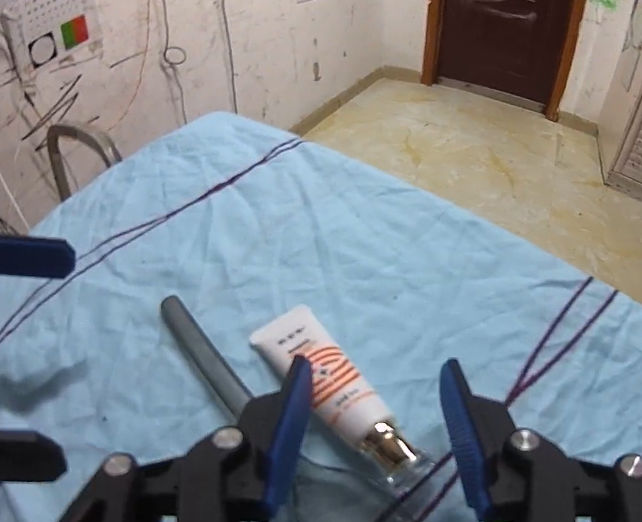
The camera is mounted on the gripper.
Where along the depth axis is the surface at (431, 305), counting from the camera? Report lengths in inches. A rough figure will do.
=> 6 inches
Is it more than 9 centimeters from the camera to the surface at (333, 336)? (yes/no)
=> Yes
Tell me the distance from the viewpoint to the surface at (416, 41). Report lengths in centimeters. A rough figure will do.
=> 206 centimeters
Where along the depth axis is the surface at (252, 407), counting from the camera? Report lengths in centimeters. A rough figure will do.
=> 9 centimeters
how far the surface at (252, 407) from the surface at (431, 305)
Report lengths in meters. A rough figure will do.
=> 0.10 meters
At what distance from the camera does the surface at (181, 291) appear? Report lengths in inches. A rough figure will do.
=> 7 inches
